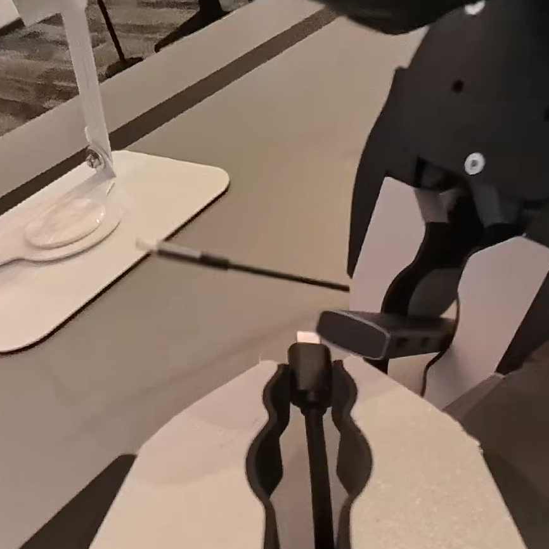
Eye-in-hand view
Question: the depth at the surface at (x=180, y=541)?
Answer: 0.069 m

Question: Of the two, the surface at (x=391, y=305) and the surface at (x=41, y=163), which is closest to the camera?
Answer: the surface at (x=391, y=305)

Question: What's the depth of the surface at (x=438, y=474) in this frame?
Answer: 0.080 m

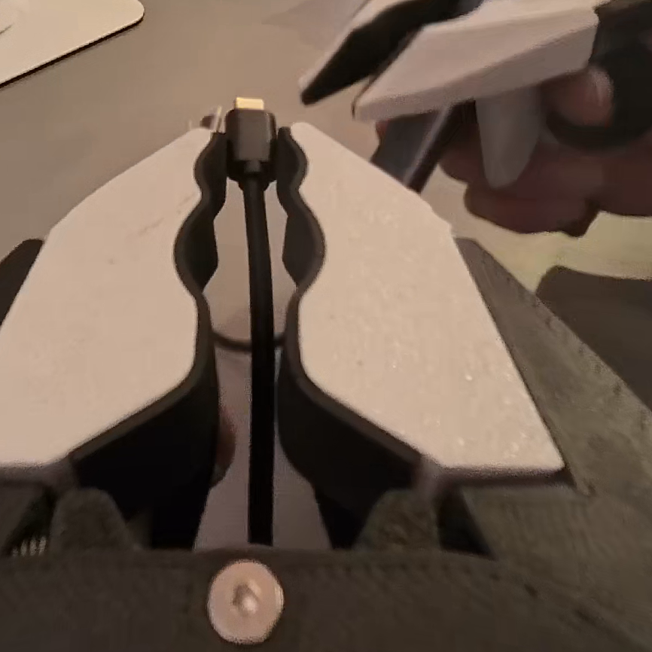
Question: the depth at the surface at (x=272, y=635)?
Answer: 0.054 m

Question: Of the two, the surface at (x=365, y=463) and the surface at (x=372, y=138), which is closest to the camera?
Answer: the surface at (x=365, y=463)

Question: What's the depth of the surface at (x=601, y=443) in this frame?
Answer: 0.074 m

